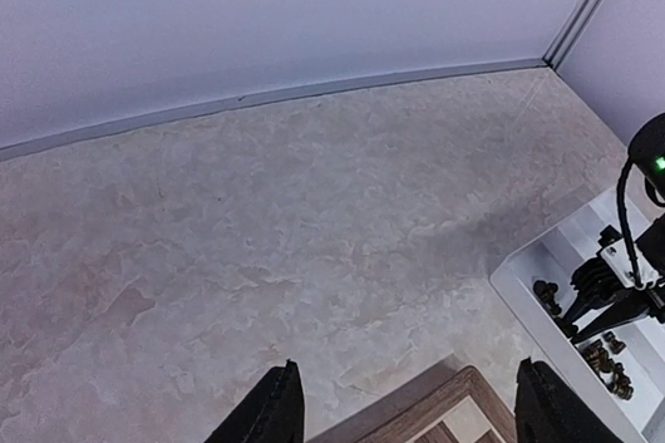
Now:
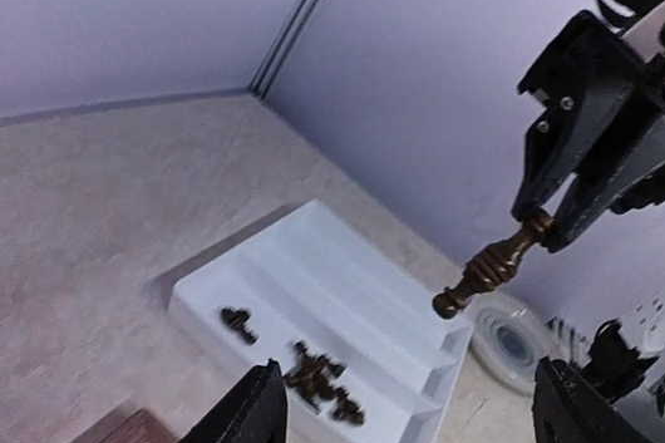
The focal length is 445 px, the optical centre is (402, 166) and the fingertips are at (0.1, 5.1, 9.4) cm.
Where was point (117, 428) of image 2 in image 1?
[447, 381]
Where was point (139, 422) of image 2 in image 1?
[466, 377]
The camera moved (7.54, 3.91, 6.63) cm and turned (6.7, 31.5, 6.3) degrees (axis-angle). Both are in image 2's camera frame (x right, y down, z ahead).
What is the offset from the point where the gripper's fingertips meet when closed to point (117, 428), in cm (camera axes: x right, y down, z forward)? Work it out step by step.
Match in image 1: (447, 381)
Lens distortion: too large to triangulate
Depth ≈ 21.6 cm
Right of the camera ≈ -19.0 cm
Down from the camera ≈ 17.4 cm
From the fingertips = (right, down, depth) - fingertips = (-19.0, 17.4, 21.6) - (0.1, 5.1, 9.4) = (-19.1, 12.3, 12.2) cm
Is that point where the fingertips would close? no
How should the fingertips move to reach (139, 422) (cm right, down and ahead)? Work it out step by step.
Match in image 1: (466, 377)
Lens distortion: too large to triangulate
Depth ≈ 23.0 cm
Right of the camera ≈ -17.9 cm
Down from the camera ≈ 17.4 cm
From the fingertips = (right, down, depth) - fingertips = (-17.9, 17.4, 23.0) - (0.1, 5.1, 9.4) = (-18.0, 12.3, 13.6) cm
Is that point where the fingertips would close? no
